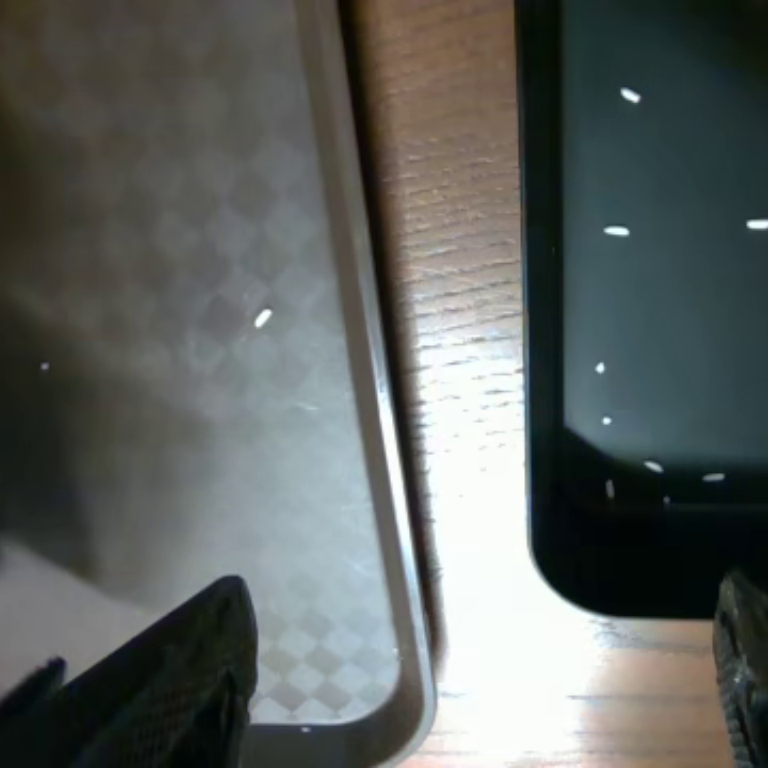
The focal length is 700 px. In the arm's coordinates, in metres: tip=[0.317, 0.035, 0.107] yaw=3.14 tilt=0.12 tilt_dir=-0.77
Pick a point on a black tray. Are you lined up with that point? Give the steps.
Black tray: at (726, 344)
Spot straight below the gripper: (507, 359)
Gap right in the picture ≈ 0.062 m
Gap up in the picture ≈ 0.008 m
Picture right, in the arm's axes = (cos(yaw), sin(yaw)) = (cos(3.14), sin(3.14)) = (-1.000, 0.002)
Picture up, in the arm's axes = (-sin(yaw), cos(yaw)) = (-0.002, -1.000)
Move = gap right · picture right + gap up · picture up = 0.062 · (-1.000, 0.002) + 0.008 · (-0.002, -1.000) = (-0.062, -0.008) m
Target = tip + move = (0.317, 0.035) + (-0.062, -0.008) = (0.255, 0.027) m
Distance to move = √((-0.062)² + (-0.008)²) = 0.063 m
Lined up (within 0.02 m)? 0.063 ≥ 0.02, so no
